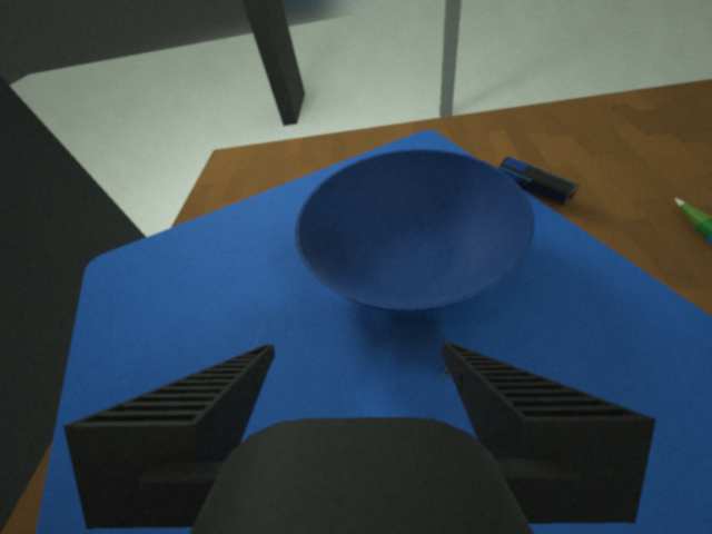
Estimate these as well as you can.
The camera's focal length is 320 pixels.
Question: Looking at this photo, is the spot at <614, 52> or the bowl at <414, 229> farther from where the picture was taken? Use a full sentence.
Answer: Of the spot at <614, 52> and the bowl at <414, 229>, the one farther from the camera is the spot at <614, 52>.

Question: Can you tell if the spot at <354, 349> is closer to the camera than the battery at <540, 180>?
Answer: Yes

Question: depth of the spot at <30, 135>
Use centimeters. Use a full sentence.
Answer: From the viewpoint of this photo, the spot at <30, 135> is 43.8 centimetres away.

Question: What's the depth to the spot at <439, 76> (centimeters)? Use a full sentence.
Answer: The distance from the camera to the spot at <439, 76> comes out to 221.8 centimetres.

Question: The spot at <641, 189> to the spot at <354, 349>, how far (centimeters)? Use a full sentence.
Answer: A straight line from the spot at <641, 189> to the spot at <354, 349> would be 30.3 centimetres long.

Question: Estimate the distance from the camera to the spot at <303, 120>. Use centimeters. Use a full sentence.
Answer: By my estimate, the spot at <303, 120> is 208.5 centimetres from the camera.

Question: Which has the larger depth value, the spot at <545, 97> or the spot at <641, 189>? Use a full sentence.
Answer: Out of the spot at <545, 97> and the spot at <641, 189>, the one further from the camera is the spot at <545, 97>.

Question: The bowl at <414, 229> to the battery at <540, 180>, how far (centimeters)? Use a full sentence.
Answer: The distance of the bowl at <414, 229> from the battery at <540, 180> is about 12.4 centimetres.

